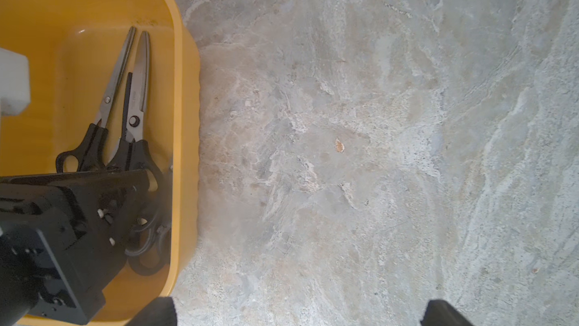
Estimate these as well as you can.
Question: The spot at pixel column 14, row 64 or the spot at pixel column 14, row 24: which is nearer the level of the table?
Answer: the spot at pixel column 14, row 24

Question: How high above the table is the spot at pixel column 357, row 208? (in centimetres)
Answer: approximately 0 centimeters

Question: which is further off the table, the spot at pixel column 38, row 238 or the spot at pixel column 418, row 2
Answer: the spot at pixel column 38, row 238

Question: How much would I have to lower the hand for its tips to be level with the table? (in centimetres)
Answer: approximately 16 centimeters

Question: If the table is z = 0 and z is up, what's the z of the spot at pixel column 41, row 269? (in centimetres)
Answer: approximately 11 centimeters

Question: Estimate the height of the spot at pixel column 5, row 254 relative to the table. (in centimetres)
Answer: approximately 12 centimeters

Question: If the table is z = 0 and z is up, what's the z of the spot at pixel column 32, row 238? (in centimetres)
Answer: approximately 12 centimeters

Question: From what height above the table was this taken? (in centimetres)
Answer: approximately 26 centimeters

